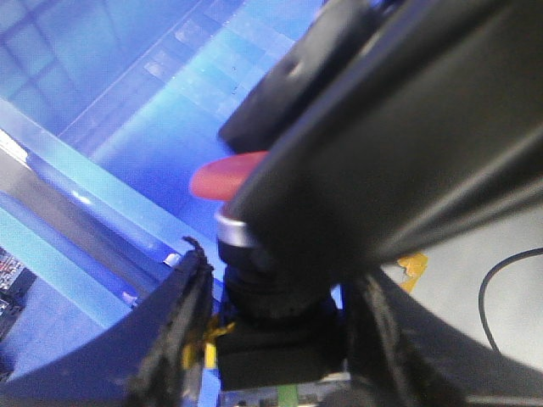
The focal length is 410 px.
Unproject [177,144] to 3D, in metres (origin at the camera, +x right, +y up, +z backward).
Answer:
(-0.097, 0.041, -0.427)

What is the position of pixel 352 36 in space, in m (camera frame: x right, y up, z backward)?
(0.023, 0.043, -0.122)

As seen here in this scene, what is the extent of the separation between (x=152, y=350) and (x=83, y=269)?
17.2cm

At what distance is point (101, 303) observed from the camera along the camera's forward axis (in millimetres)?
205

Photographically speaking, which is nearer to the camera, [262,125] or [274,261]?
[274,261]

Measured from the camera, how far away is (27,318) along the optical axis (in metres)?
0.35

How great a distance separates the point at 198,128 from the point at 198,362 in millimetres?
366

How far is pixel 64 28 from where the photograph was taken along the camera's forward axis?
0.35 m

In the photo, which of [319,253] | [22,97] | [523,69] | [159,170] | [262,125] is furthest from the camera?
[159,170]

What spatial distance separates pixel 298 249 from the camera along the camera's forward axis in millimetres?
80

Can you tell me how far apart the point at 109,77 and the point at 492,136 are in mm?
438

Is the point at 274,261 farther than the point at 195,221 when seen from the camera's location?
No

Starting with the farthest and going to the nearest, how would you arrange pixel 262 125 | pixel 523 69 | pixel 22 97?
pixel 22 97 > pixel 262 125 > pixel 523 69

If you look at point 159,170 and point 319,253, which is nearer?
point 319,253

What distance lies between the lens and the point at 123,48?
16.84 inches

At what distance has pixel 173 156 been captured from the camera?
42.1 cm

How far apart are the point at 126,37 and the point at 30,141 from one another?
21.4cm

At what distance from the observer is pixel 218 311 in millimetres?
97

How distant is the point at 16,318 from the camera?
35.1cm

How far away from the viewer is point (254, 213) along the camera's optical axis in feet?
0.27

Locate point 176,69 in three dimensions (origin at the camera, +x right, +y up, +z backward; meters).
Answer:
(-0.106, 0.128, -0.466)

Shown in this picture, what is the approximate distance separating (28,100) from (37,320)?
0.19m
